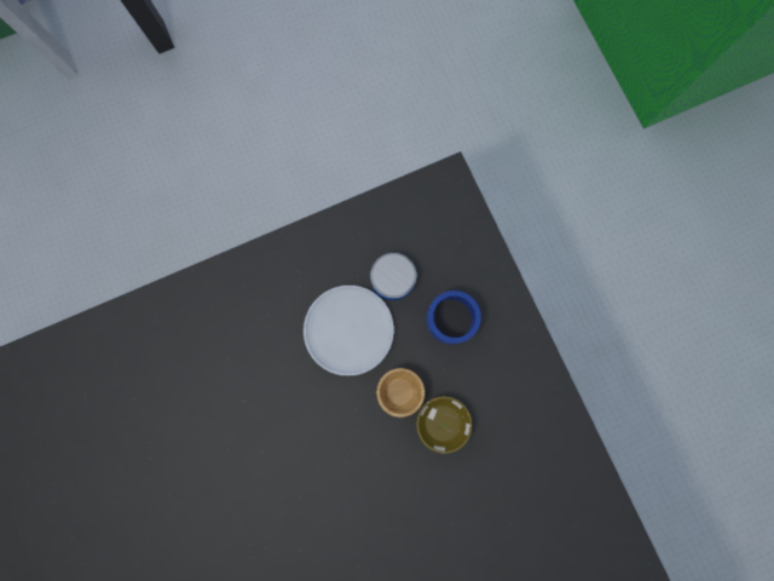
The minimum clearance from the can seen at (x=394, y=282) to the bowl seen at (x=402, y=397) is 5 in.
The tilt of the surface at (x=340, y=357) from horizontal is 0°.
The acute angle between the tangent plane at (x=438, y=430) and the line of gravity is 90°.
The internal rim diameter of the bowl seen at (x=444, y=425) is 4 in.
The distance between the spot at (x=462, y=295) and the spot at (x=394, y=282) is 5 in.
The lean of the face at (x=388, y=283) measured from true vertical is 90°.
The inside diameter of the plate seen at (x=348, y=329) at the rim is 6 in.
